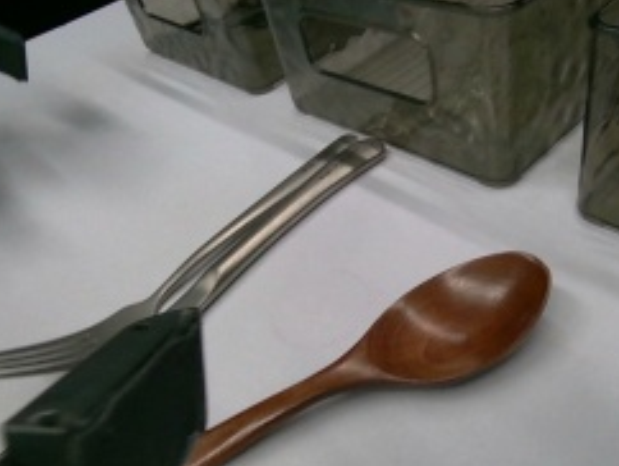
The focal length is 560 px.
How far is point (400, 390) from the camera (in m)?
0.181
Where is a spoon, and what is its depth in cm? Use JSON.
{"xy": [451, 329], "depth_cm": 17.5}
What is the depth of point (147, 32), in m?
0.399
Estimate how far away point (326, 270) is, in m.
0.226
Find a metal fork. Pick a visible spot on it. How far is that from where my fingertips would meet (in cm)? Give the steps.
Where the fingertips would meet: at (421, 324), depth ~ 11.2 cm
Metal fork: at (221, 259), depth ~ 23.7 cm
Ahead = object depth - fingertip depth = 23.7 - 11.2 = 12.5 cm
Right of the fingertips ~ -7.5 cm
Down from the fingertips ~ -2.0 cm
Straight-line distance = sqrt(ahead**2 + right**2 + down**2) = sqrt(12.5**2 + (-7.5)**2 + (-2.0)**2) = 14.7 cm
